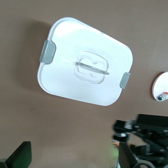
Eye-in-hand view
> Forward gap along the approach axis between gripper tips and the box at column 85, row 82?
Looks like 14in.
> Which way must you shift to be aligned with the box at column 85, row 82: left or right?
That's right.
